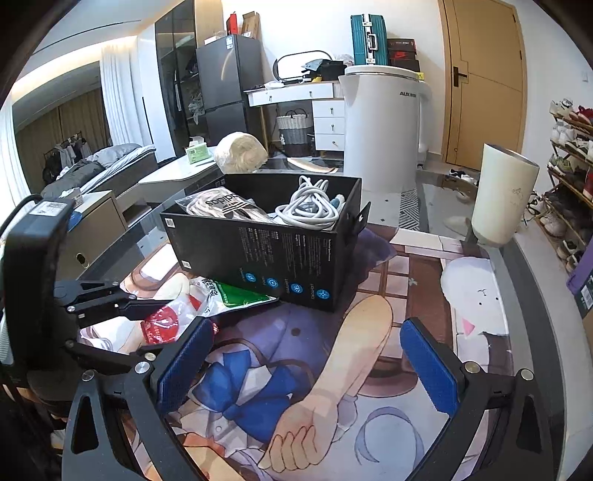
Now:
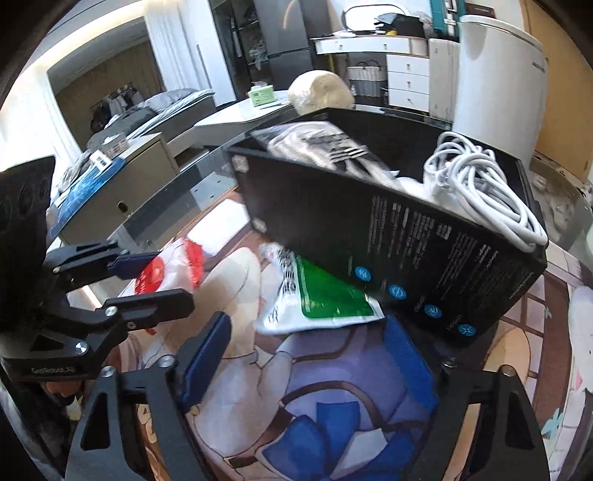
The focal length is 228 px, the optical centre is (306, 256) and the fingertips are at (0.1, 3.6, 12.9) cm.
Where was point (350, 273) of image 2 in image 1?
[244, 279]
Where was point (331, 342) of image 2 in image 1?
[234, 317]
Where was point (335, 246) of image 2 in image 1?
[232, 265]
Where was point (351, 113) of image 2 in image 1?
[244, 176]
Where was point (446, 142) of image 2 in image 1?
[301, 183]
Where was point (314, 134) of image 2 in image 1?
[213, 198]
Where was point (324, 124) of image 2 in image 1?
[220, 189]
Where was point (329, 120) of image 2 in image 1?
[225, 185]
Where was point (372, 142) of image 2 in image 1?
[255, 193]
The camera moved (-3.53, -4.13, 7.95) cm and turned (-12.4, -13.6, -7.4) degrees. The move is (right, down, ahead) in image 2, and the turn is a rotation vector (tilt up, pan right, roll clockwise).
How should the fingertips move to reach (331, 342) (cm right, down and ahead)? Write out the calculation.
Match in image 1: (234, 317)
Lens distortion: small
With the camera's turn undone = (234, 317) rotated by (12.4, 13.6, 7.4) degrees = (288, 259)
Shift in y = 259 - 342 = -83 px
Pixels from centre = 259 - 256 = 3 px
Depth = (focal length · move down - pixels from centre · move ahead) / shift = (228 · (-4.13) - 3 · 7.95) / (-83) = (-941.64 - 23.85) / (-83) = -965.49 / (-83) = 11.6 cm
Right of the camera ≈ 1.4 cm
Down from the camera ≈ 4.6 cm
Offset = (right, down, depth) - fingertips = (1.4, 4.6, 11.6) - (0.1, 3.6, 12.9) = (1.3, 1.0, -1.3) cm
Between the fingers? yes
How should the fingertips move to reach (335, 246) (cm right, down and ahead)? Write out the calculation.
Match in image 1: (232, 265)
Lens distortion: too large to triangulate
Depth by eye ≈ 11.1 cm
Right of the camera = (x - centre x) · depth / focal length = (335 - 306) · 11.1 / 228 = 1.4 cm
Down from the camera = (y - centre y) · depth / focal length = (246 - 256) · 11.1 / 228 = -0.5 cm
Offset = (right, down, depth) - fingertips = (1.4, -0.5, 11.1) - (0.1, 3.6, 12.9) = (1.3, -4.1, -1.8) cm
Between the fingers? no
